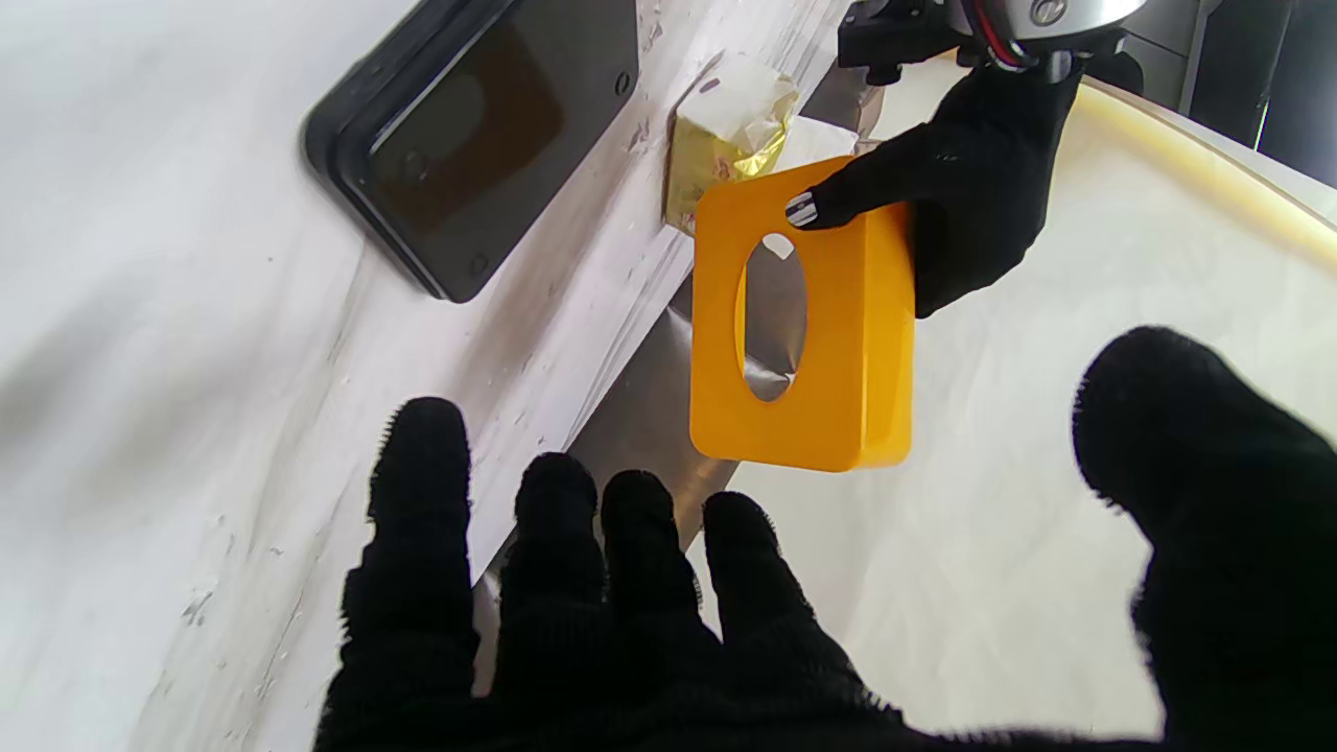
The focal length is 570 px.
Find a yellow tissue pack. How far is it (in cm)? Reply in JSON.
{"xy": [735, 111], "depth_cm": 42.9}
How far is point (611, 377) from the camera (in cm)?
69.0
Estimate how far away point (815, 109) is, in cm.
91.3
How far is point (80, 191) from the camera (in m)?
0.130
